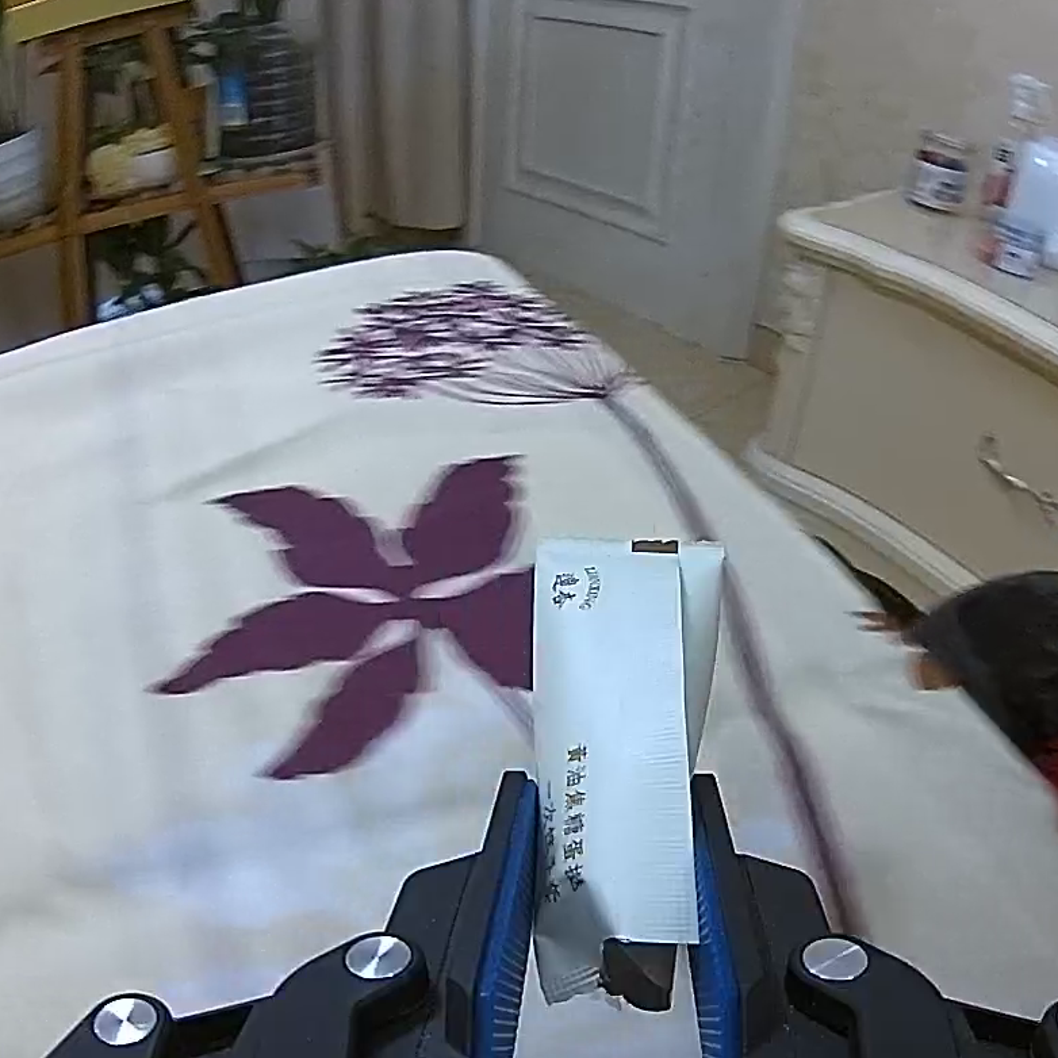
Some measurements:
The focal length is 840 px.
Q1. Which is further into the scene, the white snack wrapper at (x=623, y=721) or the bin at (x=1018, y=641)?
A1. It would be the bin.

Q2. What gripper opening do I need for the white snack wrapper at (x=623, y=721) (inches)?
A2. My estimate is 0.9 inches.

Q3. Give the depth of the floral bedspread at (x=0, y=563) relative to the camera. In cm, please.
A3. Estimated at 21.7 centimeters.

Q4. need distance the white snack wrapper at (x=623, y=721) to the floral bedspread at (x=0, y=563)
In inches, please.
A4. About 8.7 inches.

